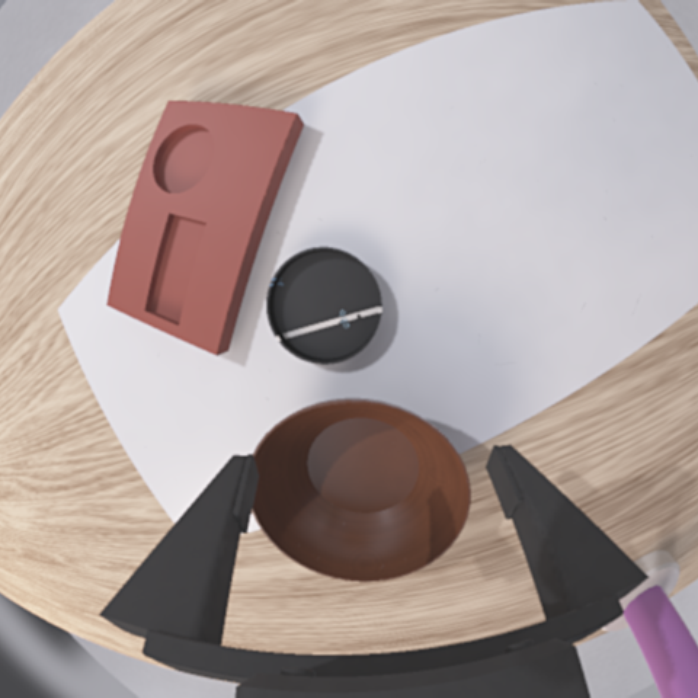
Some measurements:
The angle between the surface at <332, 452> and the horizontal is 0 degrees.
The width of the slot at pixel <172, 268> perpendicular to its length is 3 cm.
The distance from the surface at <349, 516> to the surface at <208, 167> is 22 cm.
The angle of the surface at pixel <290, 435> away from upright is 33 degrees.
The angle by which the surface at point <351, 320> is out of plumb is 90 degrees.
